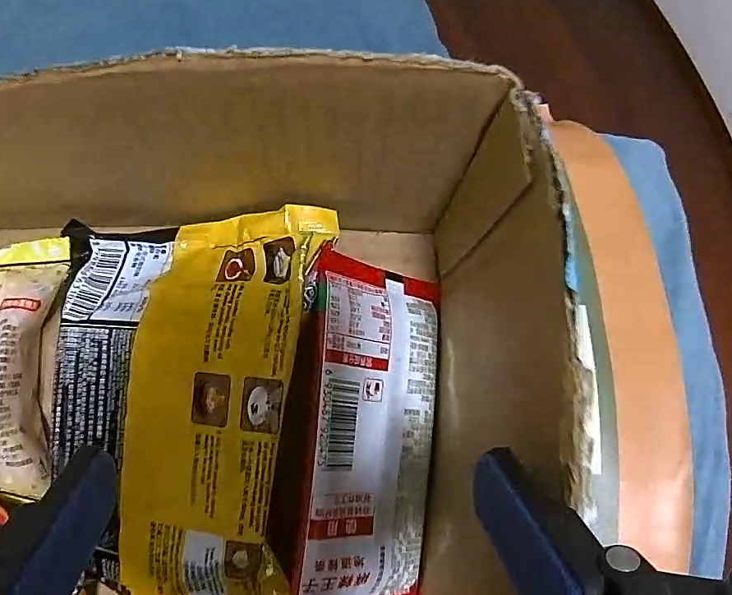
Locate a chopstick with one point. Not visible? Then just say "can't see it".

can't see it

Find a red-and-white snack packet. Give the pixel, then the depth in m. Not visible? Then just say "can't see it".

<370, 431>, 0.187 meters

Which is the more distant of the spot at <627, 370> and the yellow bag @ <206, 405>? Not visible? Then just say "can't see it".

The spot at <627, 370>

